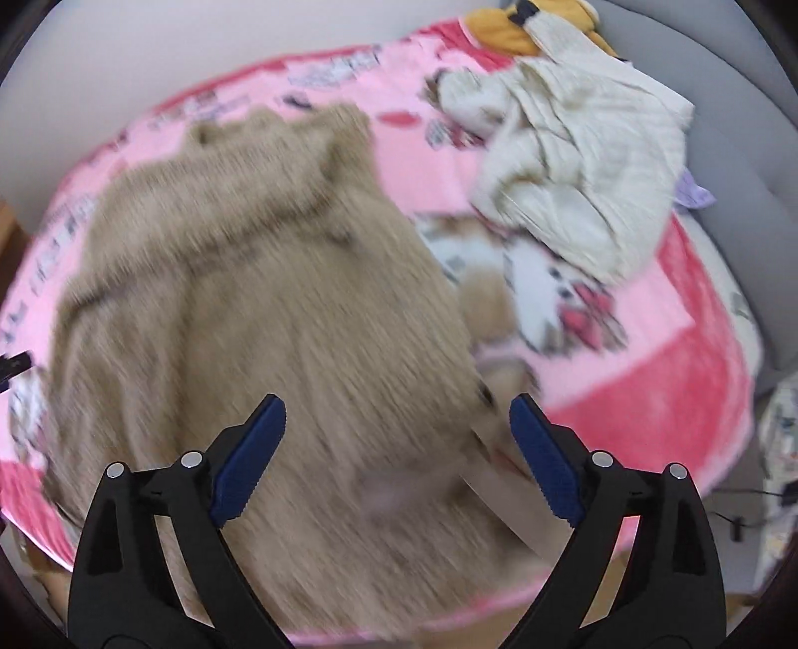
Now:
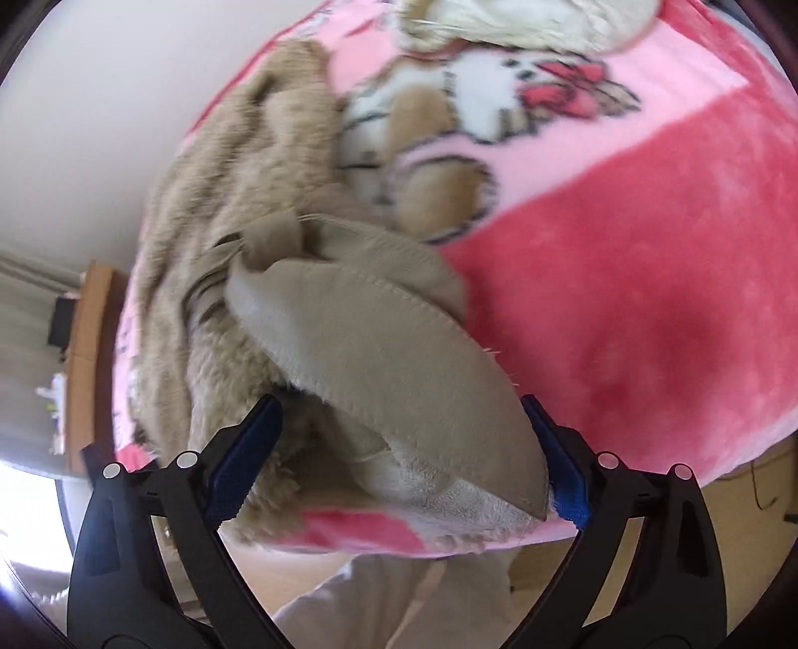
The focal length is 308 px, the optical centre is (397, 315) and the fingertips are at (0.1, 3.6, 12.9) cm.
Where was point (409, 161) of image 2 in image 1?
[490, 354]
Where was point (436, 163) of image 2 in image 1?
[512, 366]
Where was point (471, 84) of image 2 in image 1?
[524, 281]
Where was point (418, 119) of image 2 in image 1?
[497, 312]
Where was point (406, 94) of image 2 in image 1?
[483, 273]
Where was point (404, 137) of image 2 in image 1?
[485, 326]
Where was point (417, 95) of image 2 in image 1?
[493, 280]
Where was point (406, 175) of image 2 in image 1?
[489, 370]
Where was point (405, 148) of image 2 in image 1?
[485, 338]
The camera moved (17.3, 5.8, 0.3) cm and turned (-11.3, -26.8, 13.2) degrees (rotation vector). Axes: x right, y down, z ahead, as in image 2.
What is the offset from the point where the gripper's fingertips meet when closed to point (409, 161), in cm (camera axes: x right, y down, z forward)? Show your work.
In image 1: (490, 354)
Lens distortion: small
Corrected for the turn = (490, 354) rotated by (11.3, 26.8, -13.2) degrees = (691, 245)
Parallax in x = 691 − 409 = 282 px
Pixels from centre = 691 − 397 = 294 px
Depth = (focal length × move right − pixels from centre × move ahead) ÷ parallax = (308 × 17.3 − 294 × 0.3) ÷ 282 = (5328.4 − 88.2) ÷ 282 = 5240.2 ÷ 282 = 18.6 cm
Right of the camera ≈ 0.8 cm
Down from the camera ≈ -10.2 cm
From the fingertips = (right, down, depth) − fingertips = (0.8, -10.2, 18.6) − (0.1, 3.6, 12.9) = (0.7, -13.8, 5.7) cm
If I closed now, would that point be between the fingertips? no
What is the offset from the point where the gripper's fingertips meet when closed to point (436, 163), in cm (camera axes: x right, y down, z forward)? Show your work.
In image 1: (512, 366)
Lens distortion: small
Corrected for the turn = (512, 366) rotated by (11.3, 26.8, -13.2) degrees = (733, 253)
Parallax in x = 733 − 436 = 297 px
Pixels from centre = 733 − 397 = 336 px
Depth = (focal length × move right − pixels from centre × move ahead) ÷ parallax = (308 × 17.3 − 336 × 0.3) ÷ 297 = (5328.4 − 100.8) ÷ 297 = 5227.6 ÷ 297 = 17.6 cm
Right of the camera ≈ 2.4 cm
Down from the camera ≈ -9.6 cm
From the fingertips = (right, down, depth) − fingertips = (2.4, -9.6, 17.6) − (0.1, 3.6, 12.9) = (2.3, -13.2, 4.7) cm
If I closed now, would that point be between the fingertips? no
